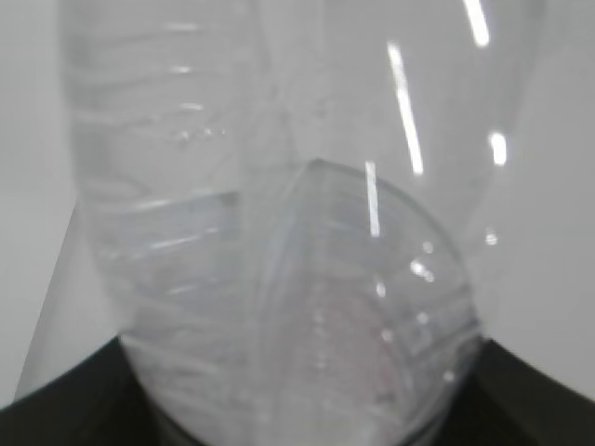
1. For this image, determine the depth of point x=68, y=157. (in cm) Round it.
48
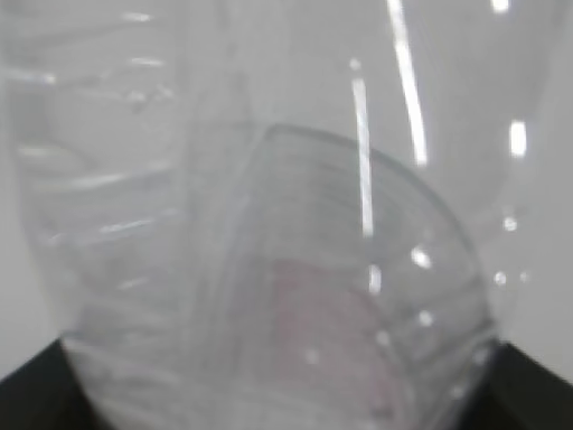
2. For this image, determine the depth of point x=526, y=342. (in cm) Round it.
36
